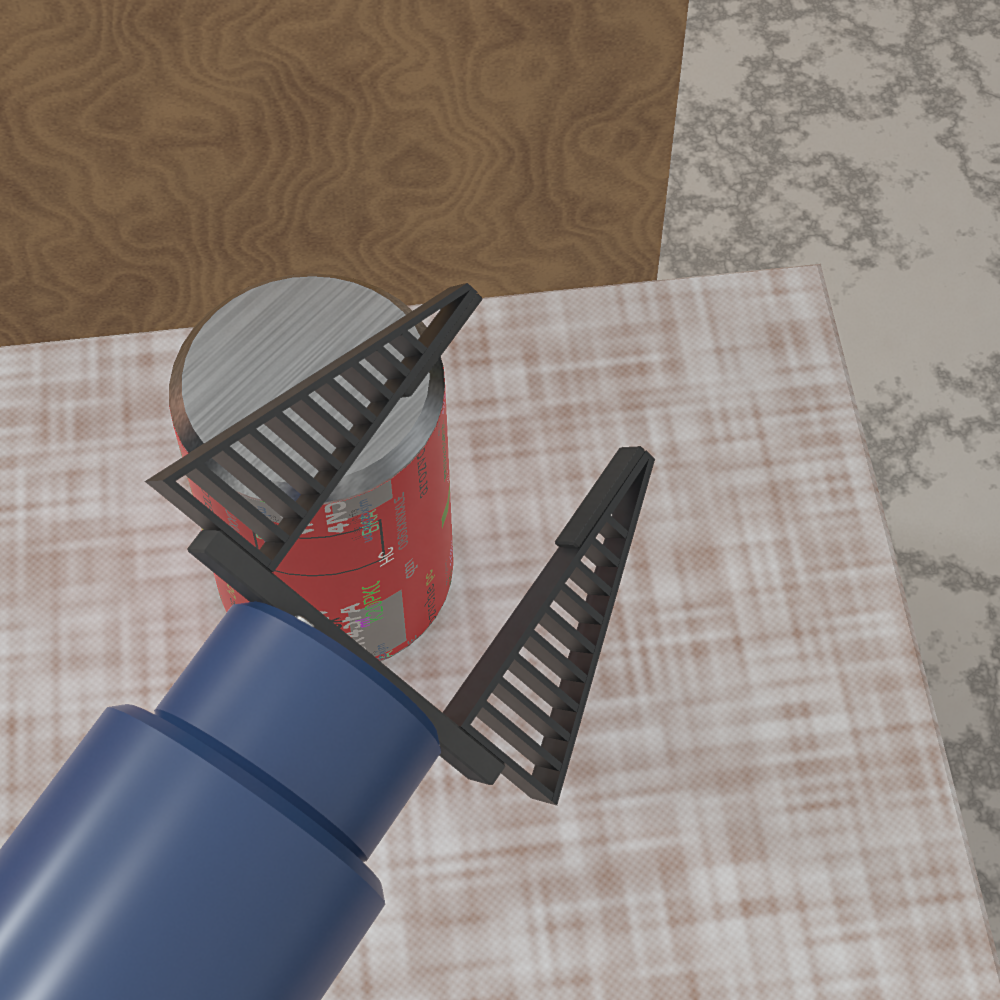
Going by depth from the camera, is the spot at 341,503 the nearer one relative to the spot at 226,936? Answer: No
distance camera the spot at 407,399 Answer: About 0.517 meters
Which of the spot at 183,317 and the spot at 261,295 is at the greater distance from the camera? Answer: The spot at 183,317
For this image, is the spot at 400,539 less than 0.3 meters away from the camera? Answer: No
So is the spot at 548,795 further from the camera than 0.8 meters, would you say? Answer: No
